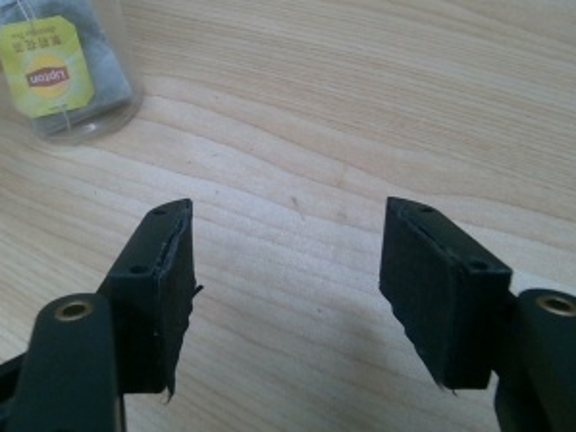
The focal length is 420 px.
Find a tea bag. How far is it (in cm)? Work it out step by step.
Location: (68, 83)
Edge pixels: (2, 65), (96, 25)
Apparent span = √((96 − 2)² + (65 − 25)²) = 102 px
Physical span ≈ 3.6 cm
Depth = focal length × physical span / apparent span = 420 × 3.6 / 102 = 14.8 cm
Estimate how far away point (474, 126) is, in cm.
15.5
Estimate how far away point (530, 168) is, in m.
0.14
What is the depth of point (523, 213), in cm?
13.4
